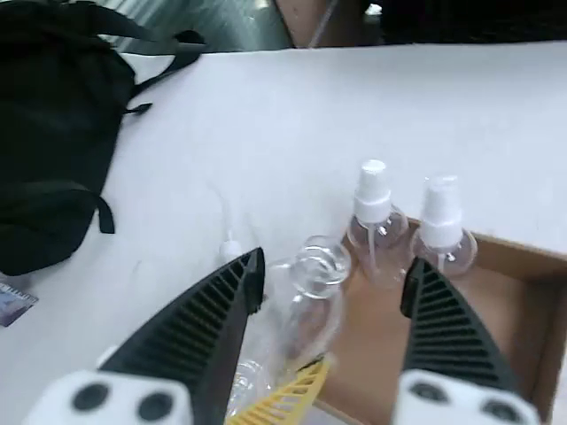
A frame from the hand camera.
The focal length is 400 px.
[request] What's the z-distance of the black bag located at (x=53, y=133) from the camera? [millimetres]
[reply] 536
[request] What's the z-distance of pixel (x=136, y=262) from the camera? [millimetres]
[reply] 479
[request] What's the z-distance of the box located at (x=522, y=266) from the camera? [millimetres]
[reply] 307
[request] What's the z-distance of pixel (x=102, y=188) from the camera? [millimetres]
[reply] 566
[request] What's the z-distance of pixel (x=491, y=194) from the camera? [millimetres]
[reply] 368
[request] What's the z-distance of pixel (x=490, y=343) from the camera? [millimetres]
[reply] 92
